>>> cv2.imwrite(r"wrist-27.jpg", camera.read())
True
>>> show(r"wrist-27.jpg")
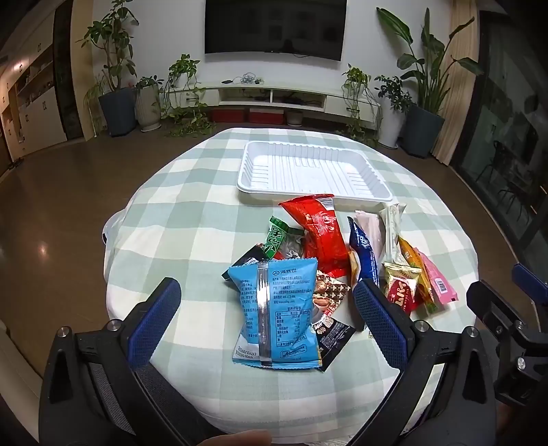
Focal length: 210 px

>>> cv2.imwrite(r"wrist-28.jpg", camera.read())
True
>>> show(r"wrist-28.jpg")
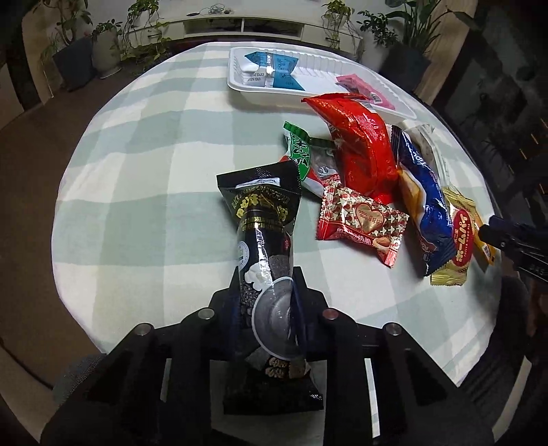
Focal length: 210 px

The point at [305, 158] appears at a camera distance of 15.5cm.
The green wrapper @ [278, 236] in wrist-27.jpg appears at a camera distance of 26.8cm.
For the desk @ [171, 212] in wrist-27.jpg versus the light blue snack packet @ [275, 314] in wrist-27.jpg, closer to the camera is the light blue snack packet.
